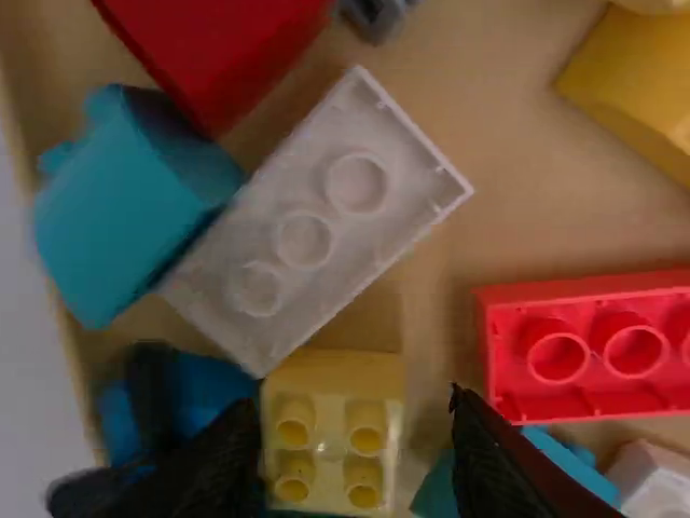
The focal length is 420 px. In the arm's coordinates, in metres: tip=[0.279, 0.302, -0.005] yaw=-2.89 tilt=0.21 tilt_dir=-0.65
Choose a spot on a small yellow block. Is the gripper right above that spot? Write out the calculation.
Small yellow block: at (332, 419)
Where the gripper would land: (356, 415)
Offset right in the picture ≈ -0.004 m
Offset up in the picture ≈ 0.004 m
Picture right, in the arm's axes = (cos(yaw), sin(yaw)) = (cos(-2.89), sin(-2.89)) = (-0.969, -0.249)
Picture up, in the arm's axes = (-sin(yaw), cos(yaw)) = (0.249, -0.969)
Move = offset right * picture right + offset up * picture up = -0.004 * (-0.969, -0.249) + 0.004 * (0.249, -0.969) = (0.005, -0.003) m
Target = tip + move = (0.279, 0.302) + (0.005, -0.003) = (0.284, 0.299) m
Length of the move = sqrt(0.005^2 + (-0.003)^2) = 0.006 m
Lined up (within 0.02 m)? 0.006 < 0.02, so yes
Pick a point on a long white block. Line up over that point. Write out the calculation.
Long white block: at (323, 221)
Where the gripper would land: (356, 415)
Offset right in the picture ≈ -0.007 m
Offset up in the picture ≈ 0.043 m
Picture right, in the arm's axes = (cos(yaw), sin(yaw)) = (cos(-2.89), sin(-2.89)) = (-0.969, -0.249)
Picture up, in the arm's axes = (-sin(yaw), cos(yaw)) = (0.249, -0.969)
Move = offset right * picture right + offset up * picture up = -0.007 * (-0.969, -0.249) + 0.043 * (0.249, -0.969) = (0.017, -0.040) m
Target = tip + move = (0.279, 0.302) + (0.017, -0.040) = (0.296, 0.262) m
Length of the move = sqrt(0.017^2 + (-0.040)^2) = 0.043 m
Lined up to begin with (within 0.02 m)? 0.043 >= 0.02, so no
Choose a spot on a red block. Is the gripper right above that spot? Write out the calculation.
Red block: at (593, 345)
Where the gripper would land: (356, 415)
Offset right in the picture ≈ 0.052 m
Offset up in the picture ≈ 0.016 m
Picture right, in the arm's axes = (cos(yaw), sin(yaw)) = (cos(-2.89), sin(-2.89)) = (-0.969, -0.249)
Picture up, in the arm's axes = (-sin(yaw), cos(yaw)) = (0.249, -0.969)
Move = offset right * picture right + offset up * picture up = 0.052 * (-0.969, -0.249) + 0.016 * (0.249, -0.969) = (-0.046, -0.028) m
Target = tip + move = (0.279, 0.302) + (-0.046, -0.028) = (0.233, 0.274) m
Length of the move = sqrt((-0.046)^2 + (-0.028)^2) = 0.054 m
Lined up (within 0.02 m)? 0.054 >= 0.02, so no
